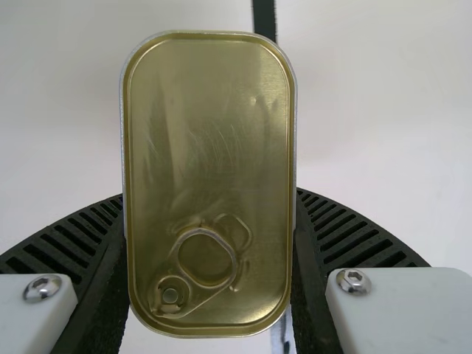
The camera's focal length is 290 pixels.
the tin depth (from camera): 9 cm
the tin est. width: 5 cm
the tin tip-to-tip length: 9 cm
